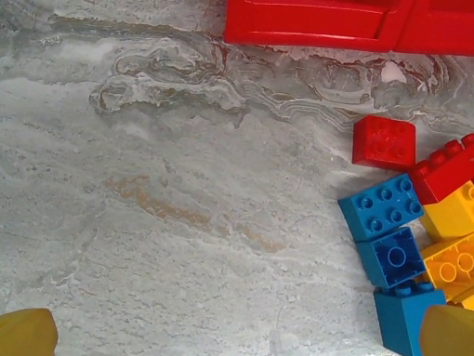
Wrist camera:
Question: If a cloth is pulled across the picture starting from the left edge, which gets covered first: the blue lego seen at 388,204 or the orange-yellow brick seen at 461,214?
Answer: the blue lego

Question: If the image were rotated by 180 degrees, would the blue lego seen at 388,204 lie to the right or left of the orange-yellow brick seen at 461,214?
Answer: right

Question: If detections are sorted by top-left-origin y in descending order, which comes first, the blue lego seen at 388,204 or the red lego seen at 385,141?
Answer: the blue lego

